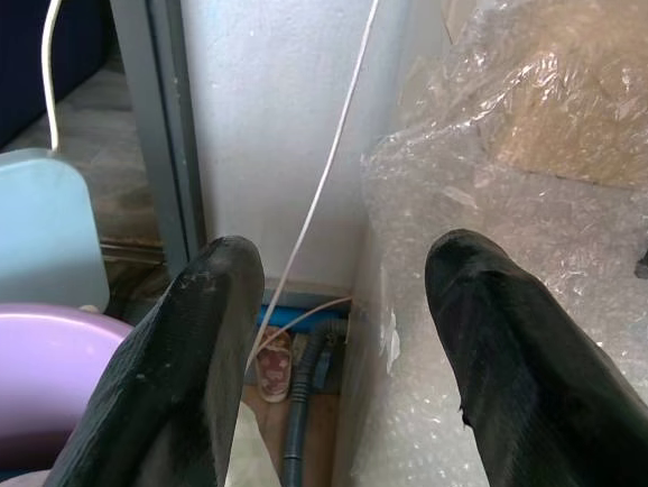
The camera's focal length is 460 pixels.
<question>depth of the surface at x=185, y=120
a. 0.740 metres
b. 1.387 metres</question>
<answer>a</answer>
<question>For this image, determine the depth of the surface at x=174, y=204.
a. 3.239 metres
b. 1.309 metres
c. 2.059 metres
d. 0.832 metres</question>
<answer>d</answer>
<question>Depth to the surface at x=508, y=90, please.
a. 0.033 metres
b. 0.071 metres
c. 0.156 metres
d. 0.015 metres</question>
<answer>c</answer>
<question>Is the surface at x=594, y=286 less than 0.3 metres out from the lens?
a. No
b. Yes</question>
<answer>b</answer>
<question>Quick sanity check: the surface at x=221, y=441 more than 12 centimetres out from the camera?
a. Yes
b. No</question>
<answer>b</answer>
